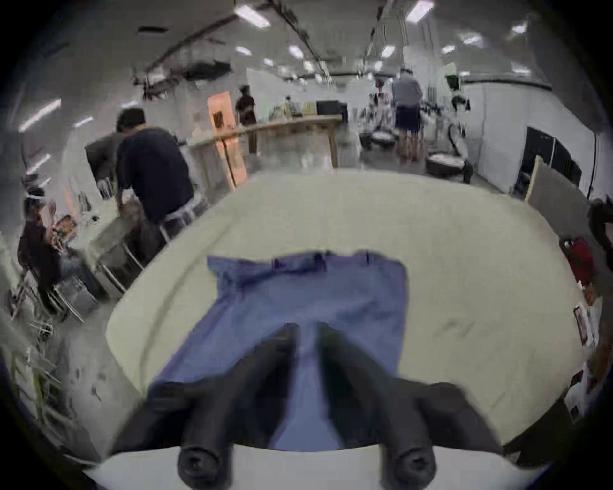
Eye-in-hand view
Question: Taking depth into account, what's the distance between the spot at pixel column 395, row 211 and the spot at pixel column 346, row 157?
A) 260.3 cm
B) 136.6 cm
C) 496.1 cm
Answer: A

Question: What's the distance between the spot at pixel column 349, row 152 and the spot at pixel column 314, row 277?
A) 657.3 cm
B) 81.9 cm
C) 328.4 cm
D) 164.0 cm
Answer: C

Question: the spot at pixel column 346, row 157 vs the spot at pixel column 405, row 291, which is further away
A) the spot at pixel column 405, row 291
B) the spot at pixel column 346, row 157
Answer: B

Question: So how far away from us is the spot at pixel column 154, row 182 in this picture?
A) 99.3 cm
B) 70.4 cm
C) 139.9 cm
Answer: B

